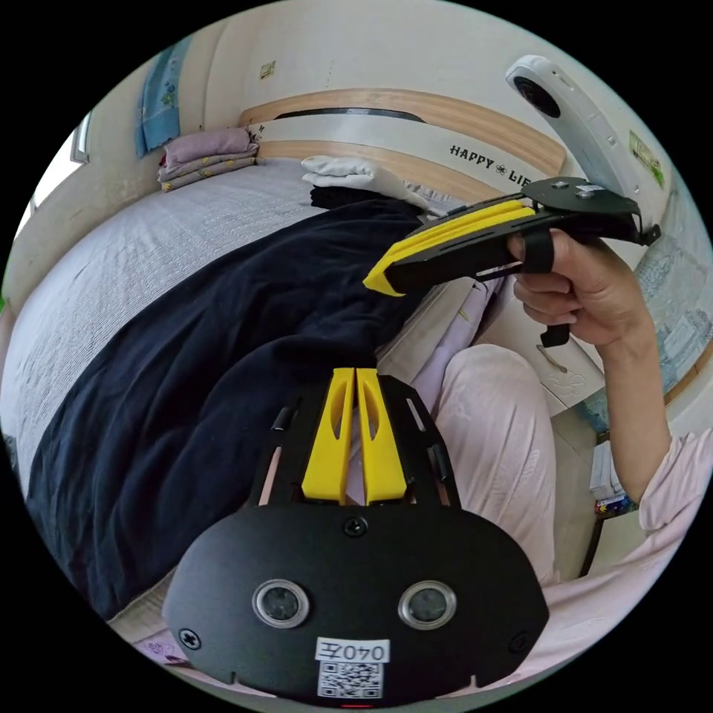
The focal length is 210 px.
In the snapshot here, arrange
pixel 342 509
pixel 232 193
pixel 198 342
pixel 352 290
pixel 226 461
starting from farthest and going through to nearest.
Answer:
pixel 232 193 > pixel 352 290 > pixel 198 342 > pixel 226 461 > pixel 342 509

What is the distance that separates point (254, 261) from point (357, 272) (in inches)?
5.95

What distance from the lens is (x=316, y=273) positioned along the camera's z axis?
264mm

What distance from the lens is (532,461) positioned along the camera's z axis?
16.8 centimetres

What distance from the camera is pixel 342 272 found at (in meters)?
0.27

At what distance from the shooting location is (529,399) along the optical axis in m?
0.19

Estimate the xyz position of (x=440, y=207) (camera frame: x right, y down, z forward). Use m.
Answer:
(0.329, -0.632, 0.673)

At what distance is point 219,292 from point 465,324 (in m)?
0.41

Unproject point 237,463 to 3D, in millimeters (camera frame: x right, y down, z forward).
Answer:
(-92, 75, 131)

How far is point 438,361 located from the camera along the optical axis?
0.30m

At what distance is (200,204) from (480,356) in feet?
3.45

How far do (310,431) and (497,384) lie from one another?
23.0 cm

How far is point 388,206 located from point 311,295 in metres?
0.30

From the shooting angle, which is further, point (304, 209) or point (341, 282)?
point (304, 209)

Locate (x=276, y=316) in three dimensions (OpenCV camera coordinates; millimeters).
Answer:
(-95, -53, 225)

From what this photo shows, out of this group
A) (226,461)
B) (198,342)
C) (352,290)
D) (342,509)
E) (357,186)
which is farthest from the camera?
(357,186)

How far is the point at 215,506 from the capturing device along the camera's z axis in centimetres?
11.0

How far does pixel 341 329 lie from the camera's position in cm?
22.0

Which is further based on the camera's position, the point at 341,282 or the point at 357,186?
the point at 357,186

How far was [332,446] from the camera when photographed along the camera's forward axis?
7.5 cm

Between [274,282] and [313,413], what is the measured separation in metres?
0.22

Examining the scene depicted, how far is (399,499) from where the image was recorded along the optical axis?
0.06 m

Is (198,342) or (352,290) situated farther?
(352,290)
